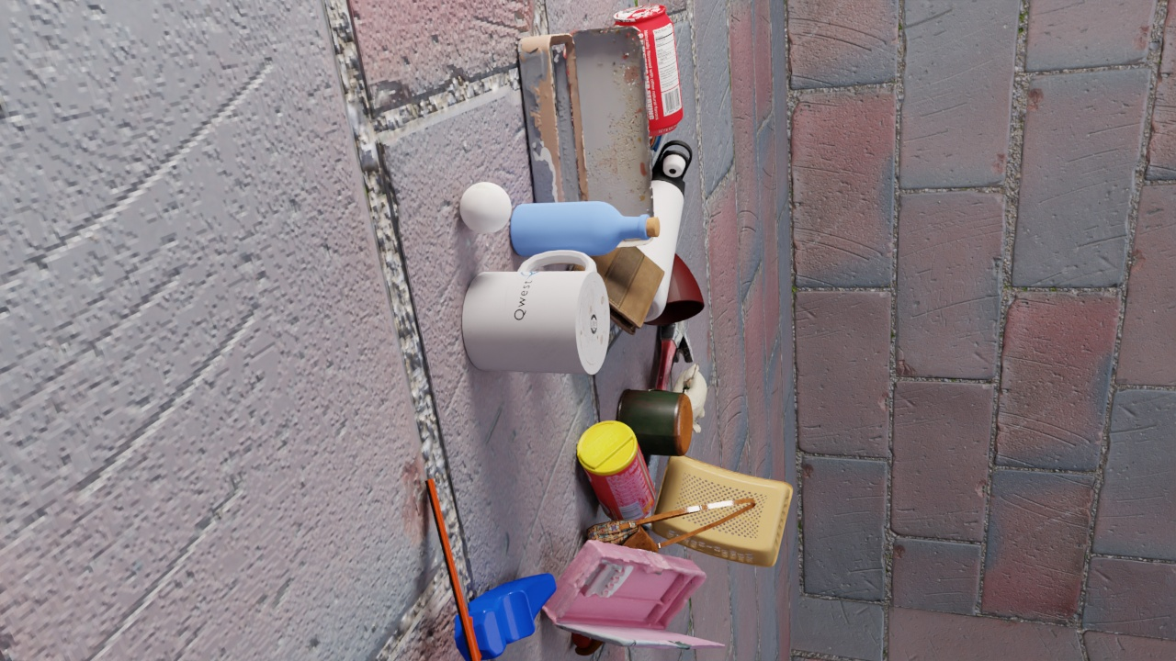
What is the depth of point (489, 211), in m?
0.641
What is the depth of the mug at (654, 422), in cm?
109.3
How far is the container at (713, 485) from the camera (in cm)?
120.4
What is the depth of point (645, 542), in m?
0.925
